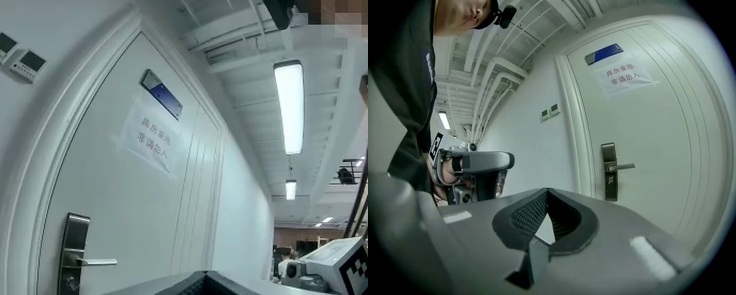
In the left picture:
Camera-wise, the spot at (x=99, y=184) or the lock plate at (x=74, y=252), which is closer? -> That's the lock plate at (x=74, y=252).
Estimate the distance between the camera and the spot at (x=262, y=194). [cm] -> Its depth is about 263.6 cm.
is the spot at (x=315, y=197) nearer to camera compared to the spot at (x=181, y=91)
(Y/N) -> N
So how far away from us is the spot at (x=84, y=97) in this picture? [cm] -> I'd say 52.2 cm.
